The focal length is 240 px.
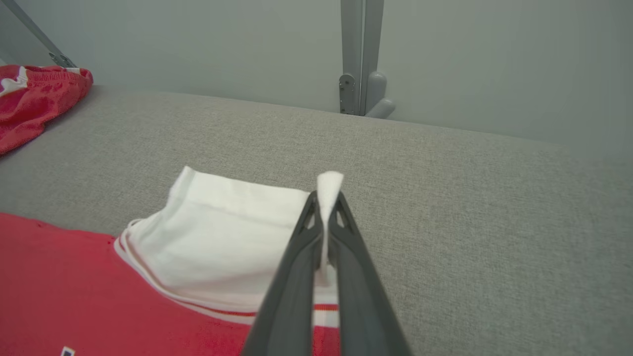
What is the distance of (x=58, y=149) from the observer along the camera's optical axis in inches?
11.09

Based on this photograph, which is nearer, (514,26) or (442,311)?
(442,311)

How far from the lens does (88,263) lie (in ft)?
0.602

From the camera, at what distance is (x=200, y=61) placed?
0.569 meters

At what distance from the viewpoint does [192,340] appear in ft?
0.512

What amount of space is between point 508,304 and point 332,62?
44.6 centimetres

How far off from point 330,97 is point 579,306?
487 millimetres

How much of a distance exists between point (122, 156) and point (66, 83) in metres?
0.180

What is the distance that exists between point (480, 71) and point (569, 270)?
0.321m

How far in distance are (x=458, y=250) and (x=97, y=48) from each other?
943 mm

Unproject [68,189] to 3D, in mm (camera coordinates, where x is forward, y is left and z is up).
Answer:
(241, 255, -12)

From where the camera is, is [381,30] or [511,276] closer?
[511,276]

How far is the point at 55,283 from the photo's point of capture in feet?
0.579

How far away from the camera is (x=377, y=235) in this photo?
18.2 centimetres

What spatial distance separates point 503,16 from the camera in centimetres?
30.3

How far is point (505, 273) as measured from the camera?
0.161 meters

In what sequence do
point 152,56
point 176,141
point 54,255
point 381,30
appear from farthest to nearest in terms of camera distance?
point 152,56, point 381,30, point 176,141, point 54,255

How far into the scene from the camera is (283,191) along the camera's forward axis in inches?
8.20

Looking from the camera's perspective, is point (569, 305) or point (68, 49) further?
point (68, 49)

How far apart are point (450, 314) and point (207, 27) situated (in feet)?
1.964

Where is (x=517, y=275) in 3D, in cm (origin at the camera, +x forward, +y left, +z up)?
(16.0, -13.7, -6.6)

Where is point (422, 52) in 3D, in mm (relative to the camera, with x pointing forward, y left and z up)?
(383, -171, 200)

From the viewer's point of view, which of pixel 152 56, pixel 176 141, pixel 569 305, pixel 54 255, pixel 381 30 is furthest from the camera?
pixel 152 56
